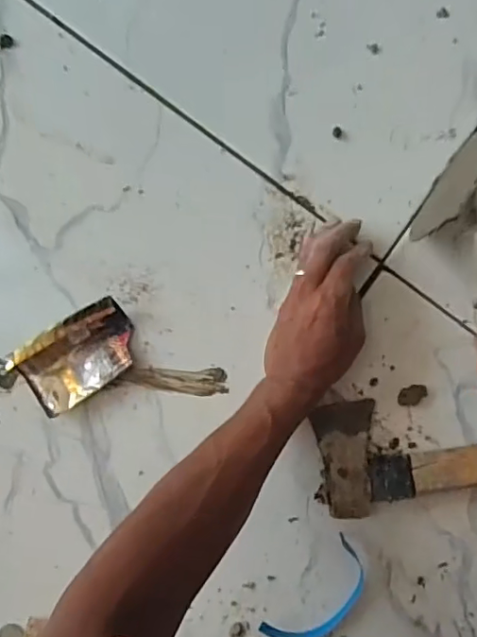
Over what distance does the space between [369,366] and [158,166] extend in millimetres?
253

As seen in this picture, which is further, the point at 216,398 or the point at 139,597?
the point at 216,398

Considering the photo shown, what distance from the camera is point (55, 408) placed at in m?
0.473

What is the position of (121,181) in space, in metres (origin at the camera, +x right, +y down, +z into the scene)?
(-0.101, -0.112, 0.498)

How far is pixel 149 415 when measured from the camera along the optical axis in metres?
0.486

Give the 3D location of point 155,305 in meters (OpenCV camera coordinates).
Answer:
(-0.074, -0.008, 0.494)

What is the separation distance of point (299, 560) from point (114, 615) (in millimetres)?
246

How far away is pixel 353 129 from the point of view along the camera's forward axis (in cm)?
50.1

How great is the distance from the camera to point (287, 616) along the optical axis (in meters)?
0.465

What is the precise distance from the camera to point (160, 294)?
0.495m

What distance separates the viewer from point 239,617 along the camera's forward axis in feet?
1.537

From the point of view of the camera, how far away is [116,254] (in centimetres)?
49.4

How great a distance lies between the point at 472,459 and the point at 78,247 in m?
0.390

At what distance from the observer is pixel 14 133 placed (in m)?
0.503

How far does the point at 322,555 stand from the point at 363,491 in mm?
78

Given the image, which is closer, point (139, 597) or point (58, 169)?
point (139, 597)

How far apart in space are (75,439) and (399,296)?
319 mm

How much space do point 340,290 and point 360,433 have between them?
0.427 feet

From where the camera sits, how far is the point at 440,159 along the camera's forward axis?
0.500 m

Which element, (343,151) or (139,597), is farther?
(343,151)

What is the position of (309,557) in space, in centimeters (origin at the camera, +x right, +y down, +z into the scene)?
(6.6, 22.3, 47.3)
